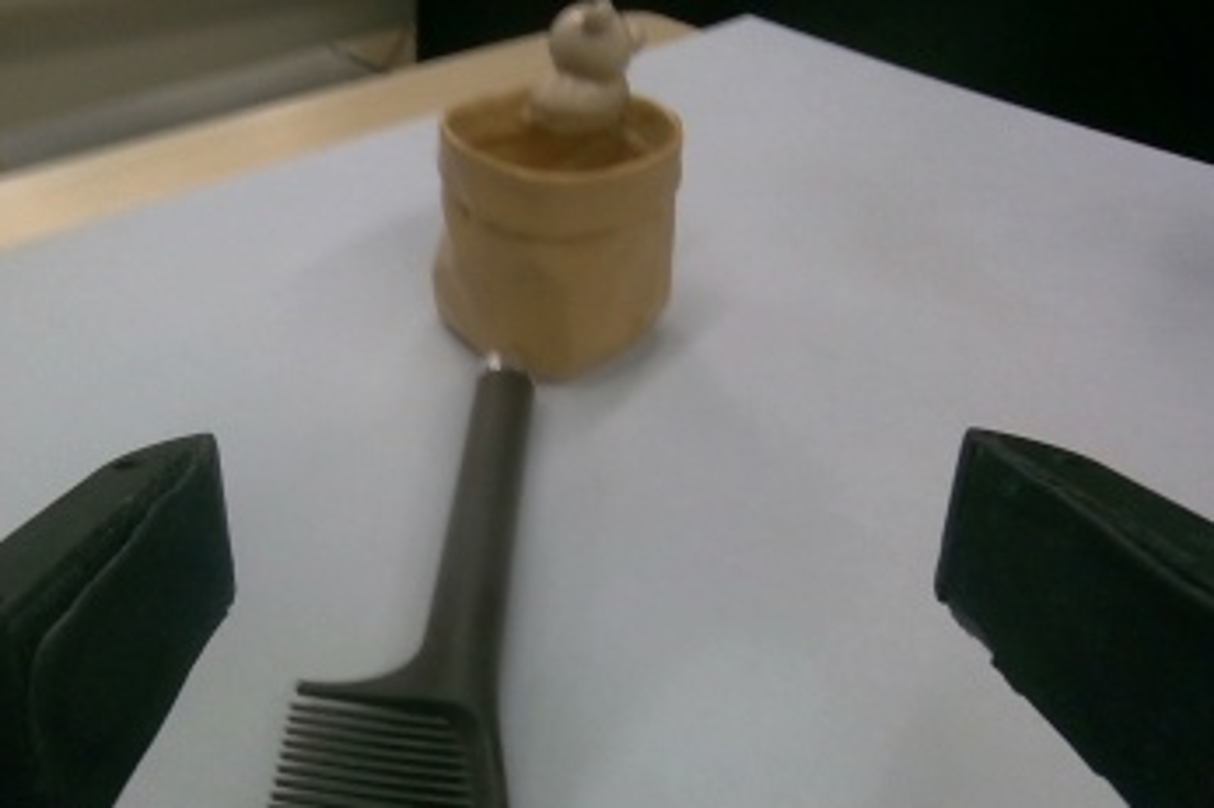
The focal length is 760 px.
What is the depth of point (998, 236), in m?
0.37
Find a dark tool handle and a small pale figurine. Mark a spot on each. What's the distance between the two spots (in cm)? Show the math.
Dark tool handle: at (463, 631), depth ≈ 17.6 cm
Small pale figurine: at (582, 96), depth ≈ 24.3 cm
Offset in the image plane ≈ 15.6 cm
Depth offset = 24.3 − 17.6 = 6.7 cm
Distance = √(offset in the image plane² + depth offset²) = √(15.6² + 6.7²) = 17.0 cm
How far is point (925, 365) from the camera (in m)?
0.29
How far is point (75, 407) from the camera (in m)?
0.23
